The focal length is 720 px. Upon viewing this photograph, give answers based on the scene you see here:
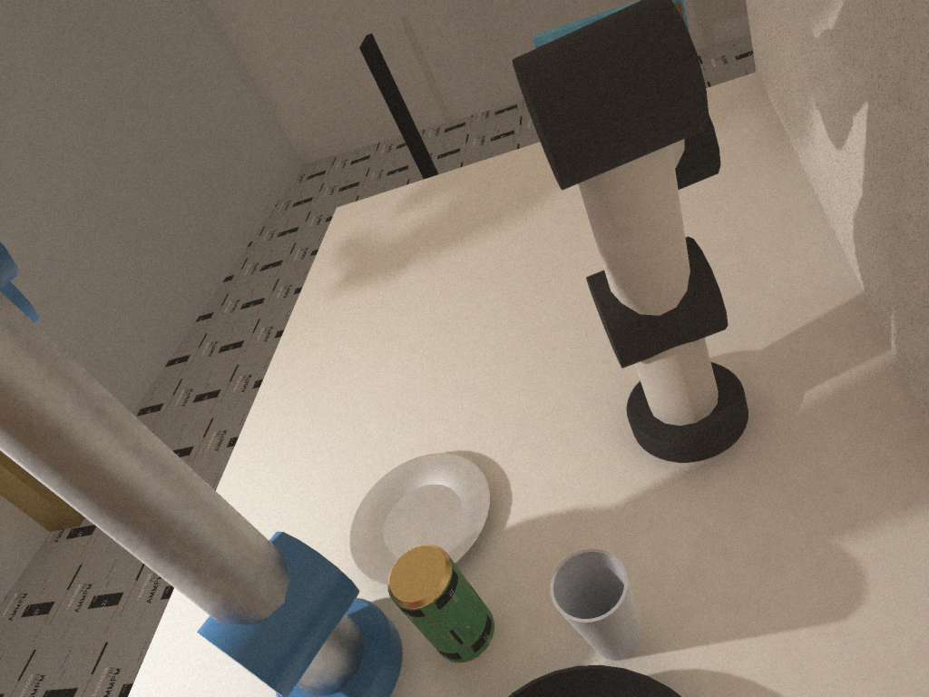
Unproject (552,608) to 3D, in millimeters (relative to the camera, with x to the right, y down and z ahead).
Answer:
(90, 264, 730)

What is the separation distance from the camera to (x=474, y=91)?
3.97 m

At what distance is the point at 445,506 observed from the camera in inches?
34.51

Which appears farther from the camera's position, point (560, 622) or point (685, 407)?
point (685, 407)

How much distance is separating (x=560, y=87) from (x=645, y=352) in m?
0.31

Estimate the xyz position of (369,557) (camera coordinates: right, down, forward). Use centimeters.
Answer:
(-11.3, 24.9, 85.5)

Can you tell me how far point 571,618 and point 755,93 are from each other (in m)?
1.06

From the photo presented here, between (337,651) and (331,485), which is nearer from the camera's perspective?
(337,651)

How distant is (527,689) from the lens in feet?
2.09

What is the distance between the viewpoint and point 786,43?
996 mm

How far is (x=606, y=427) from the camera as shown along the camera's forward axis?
87.4 centimetres

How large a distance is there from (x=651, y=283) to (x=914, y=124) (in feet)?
0.75

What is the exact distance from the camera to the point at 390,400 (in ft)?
3.52

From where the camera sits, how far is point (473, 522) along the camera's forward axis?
0.83m

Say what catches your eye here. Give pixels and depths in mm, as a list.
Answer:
- plate (419, 512): 887 mm
- cup (593, 596): 684 mm

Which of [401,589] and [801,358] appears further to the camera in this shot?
[801,358]

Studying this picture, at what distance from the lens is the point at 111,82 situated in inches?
129.14

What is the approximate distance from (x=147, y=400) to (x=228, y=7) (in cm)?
222.6
